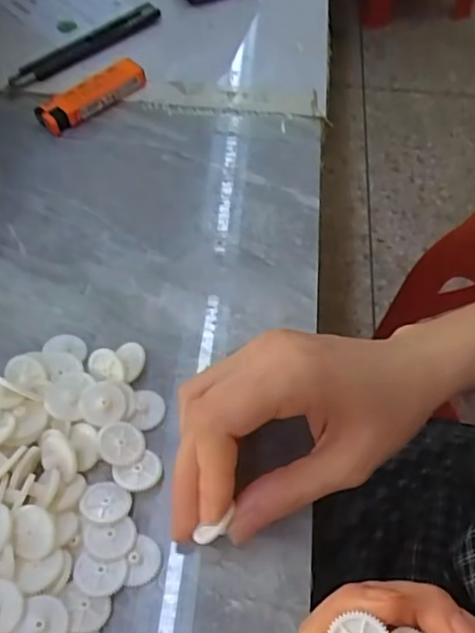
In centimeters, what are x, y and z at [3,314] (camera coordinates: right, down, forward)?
(-13.0, -0.1, 32.8)

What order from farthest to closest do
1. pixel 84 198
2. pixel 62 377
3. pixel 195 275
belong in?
pixel 84 198
pixel 195 275
pixel 62 377

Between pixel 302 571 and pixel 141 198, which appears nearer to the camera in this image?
pixel 302 571

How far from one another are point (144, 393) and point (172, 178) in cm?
16.3

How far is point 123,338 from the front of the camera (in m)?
0.317

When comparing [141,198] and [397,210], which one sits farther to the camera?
[397,210]

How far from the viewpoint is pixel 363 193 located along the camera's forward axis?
1534mm

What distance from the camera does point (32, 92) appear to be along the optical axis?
435 millimetres

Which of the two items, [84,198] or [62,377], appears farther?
[84,198]

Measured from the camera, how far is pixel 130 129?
418 millimetres

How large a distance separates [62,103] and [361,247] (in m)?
1.069

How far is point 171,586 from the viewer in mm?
245

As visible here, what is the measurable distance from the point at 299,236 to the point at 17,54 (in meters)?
0.276

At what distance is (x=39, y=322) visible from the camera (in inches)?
12.74

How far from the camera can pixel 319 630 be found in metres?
0.201

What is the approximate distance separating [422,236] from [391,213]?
0.108m

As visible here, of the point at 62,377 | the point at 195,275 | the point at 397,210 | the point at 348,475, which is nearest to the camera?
the point at 348,475

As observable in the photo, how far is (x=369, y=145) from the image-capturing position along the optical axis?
65.51 inches

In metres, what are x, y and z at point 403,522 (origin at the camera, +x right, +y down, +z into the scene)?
(0.114, 0.141, 0.379)

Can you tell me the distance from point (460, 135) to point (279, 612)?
1.690 m

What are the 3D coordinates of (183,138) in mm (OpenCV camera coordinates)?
(-37, -124, 413)

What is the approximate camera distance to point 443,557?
31.7 cm

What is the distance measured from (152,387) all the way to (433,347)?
0.471 feet
